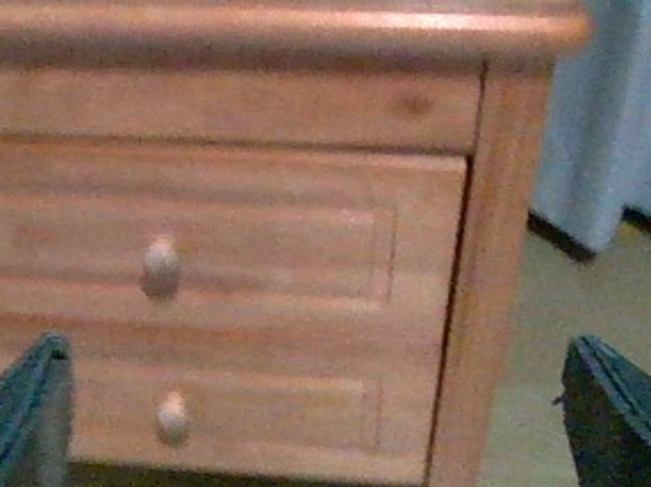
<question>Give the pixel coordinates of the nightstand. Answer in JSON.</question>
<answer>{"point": [196, 21]}</answer>
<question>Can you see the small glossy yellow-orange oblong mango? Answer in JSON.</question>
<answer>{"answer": false}</answer>
